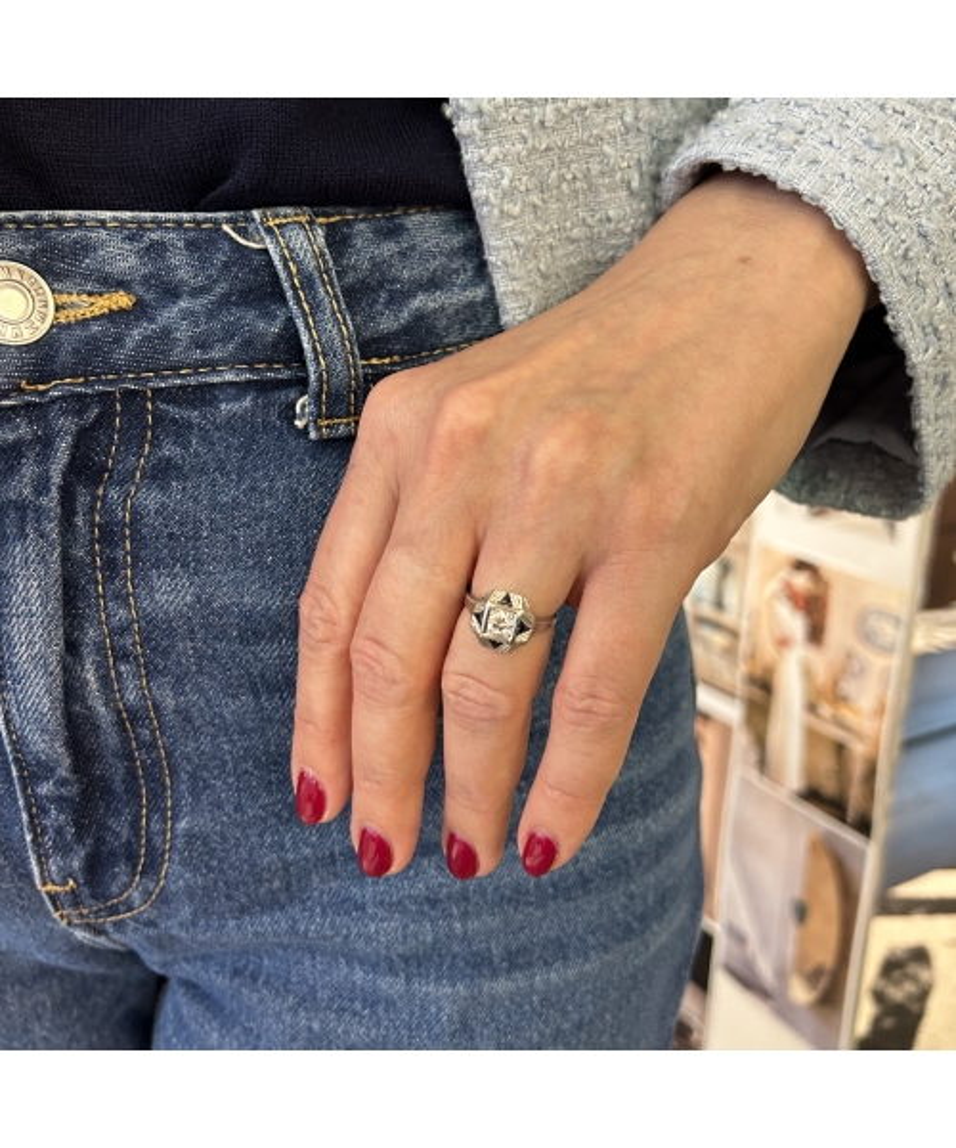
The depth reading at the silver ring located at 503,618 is 11.4 in.
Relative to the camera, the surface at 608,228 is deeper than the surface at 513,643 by 2.0 in.
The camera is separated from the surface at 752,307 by 11.9 in.
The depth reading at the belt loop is 12.7 in.
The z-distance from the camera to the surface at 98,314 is 12.3 in.
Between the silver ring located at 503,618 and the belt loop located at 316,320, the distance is 3.4 in.
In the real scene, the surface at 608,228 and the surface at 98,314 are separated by 4.9 in, point to point.
